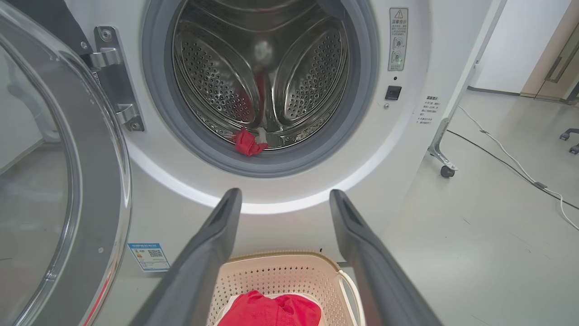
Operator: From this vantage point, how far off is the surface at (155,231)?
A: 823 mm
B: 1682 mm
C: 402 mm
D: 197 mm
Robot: C: 402 mm
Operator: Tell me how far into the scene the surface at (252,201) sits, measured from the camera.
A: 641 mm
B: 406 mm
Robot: B: 406 mm
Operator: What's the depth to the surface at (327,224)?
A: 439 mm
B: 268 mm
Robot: A: 439 mm
